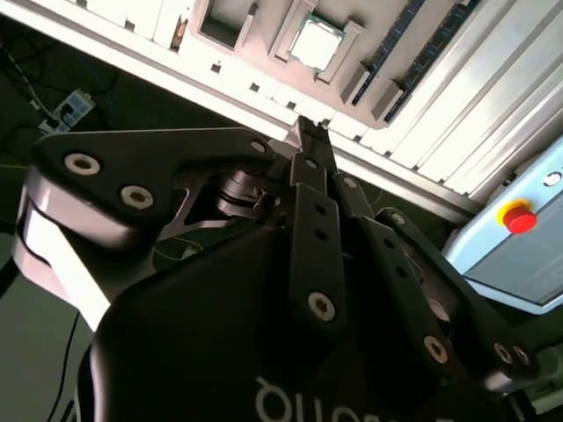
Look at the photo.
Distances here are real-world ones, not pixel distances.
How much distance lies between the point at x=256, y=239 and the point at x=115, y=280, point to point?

Approx. 3.4 cm

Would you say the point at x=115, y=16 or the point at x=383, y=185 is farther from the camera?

The point at x=383, y=185

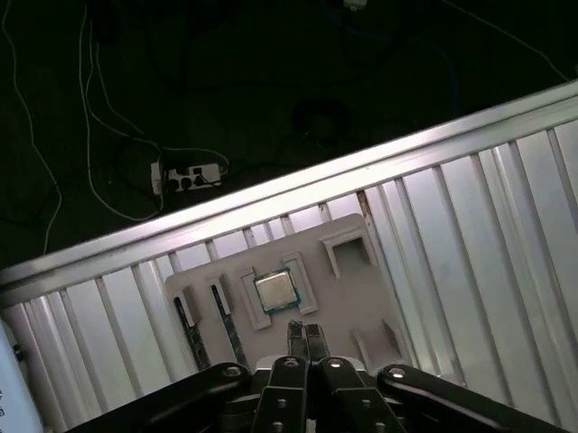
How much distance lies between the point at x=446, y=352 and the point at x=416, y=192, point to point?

Approx. 16.5 cm

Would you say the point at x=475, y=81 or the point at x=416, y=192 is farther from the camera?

The point at x=475, y=81

